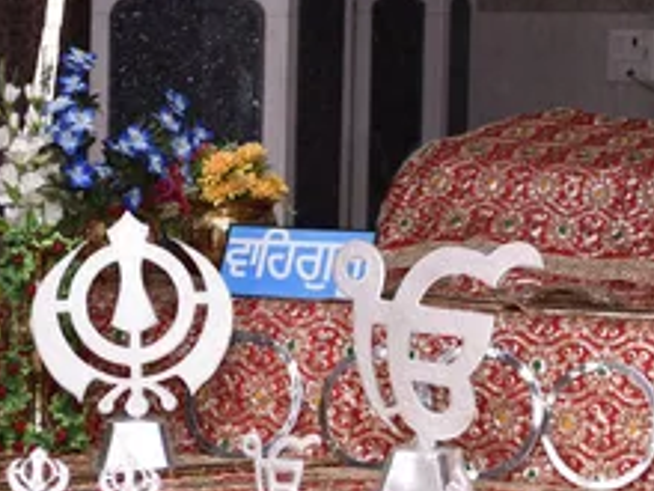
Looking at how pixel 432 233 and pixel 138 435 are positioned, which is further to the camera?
pixel 432 233

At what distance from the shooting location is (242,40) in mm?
8049

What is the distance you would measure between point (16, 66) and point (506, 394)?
705 centimetres

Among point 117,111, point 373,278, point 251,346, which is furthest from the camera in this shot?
point 117,111

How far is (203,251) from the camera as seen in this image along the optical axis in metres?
5.08

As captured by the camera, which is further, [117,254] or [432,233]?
[432,233]

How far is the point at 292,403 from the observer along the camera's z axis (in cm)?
462

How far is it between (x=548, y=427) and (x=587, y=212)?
822mm

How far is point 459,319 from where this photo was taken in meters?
3.74

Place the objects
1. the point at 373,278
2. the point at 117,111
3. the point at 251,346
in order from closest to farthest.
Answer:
the point at 373,278 → the point at 251,346 → the point at 117,111

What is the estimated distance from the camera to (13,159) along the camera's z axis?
469 centimetres

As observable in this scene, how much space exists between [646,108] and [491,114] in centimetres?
79

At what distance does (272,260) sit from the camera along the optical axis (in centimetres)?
483

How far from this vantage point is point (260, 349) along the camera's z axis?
186 inches

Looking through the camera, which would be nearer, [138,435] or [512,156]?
[138,435]

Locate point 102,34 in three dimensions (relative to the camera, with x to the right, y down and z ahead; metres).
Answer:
(-0.85, -0.80, 8.18)

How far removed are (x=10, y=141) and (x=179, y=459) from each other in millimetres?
811

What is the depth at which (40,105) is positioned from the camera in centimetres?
480

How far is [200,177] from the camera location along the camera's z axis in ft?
17.0

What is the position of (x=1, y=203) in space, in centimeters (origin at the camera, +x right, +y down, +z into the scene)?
(-72, -9, 474)

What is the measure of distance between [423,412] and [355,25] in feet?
20.9

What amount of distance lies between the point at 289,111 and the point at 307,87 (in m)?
0.20

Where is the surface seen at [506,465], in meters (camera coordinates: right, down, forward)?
(0.36, 0.45, 4.29)
